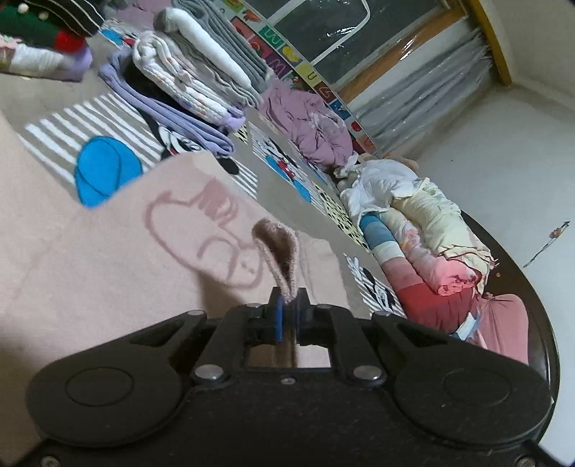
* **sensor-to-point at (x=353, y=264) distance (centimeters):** 67
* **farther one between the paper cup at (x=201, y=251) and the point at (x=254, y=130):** Can't see any paper cup.
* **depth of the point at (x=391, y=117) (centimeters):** 172
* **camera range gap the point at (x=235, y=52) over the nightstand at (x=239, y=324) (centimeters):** No nightstand visible.
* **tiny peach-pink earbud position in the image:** Not in the image.
